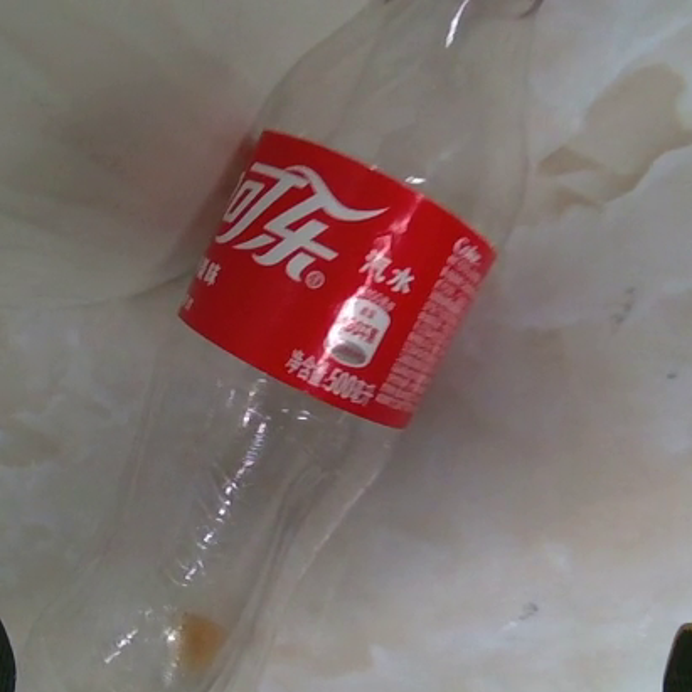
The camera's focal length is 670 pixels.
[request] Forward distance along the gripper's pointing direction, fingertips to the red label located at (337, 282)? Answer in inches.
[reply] 2.3 in more.
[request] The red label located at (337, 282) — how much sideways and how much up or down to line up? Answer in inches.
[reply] The move is 0.0 in left and 1.5 in up.
